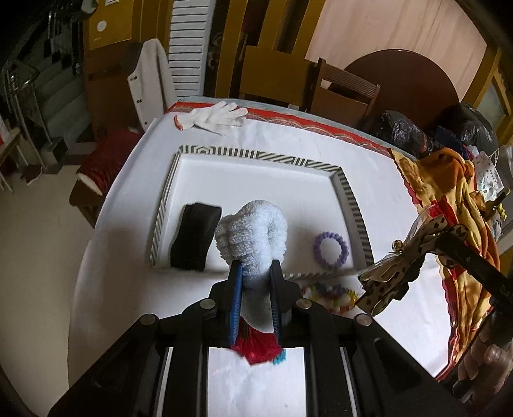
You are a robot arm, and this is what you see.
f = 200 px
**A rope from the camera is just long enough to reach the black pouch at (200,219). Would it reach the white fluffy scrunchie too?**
Yes.

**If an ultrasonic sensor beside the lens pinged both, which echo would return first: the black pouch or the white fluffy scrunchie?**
The white fluffy scrunchie.

